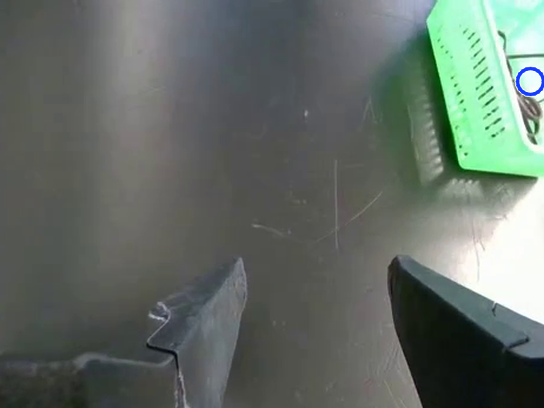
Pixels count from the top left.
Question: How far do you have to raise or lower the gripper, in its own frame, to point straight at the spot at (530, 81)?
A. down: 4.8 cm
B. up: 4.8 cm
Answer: B. up: 4.8 cm

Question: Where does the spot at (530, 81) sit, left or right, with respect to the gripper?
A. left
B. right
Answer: B. right

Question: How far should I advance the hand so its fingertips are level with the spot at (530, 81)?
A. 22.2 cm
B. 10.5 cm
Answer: A. 22.2 cm

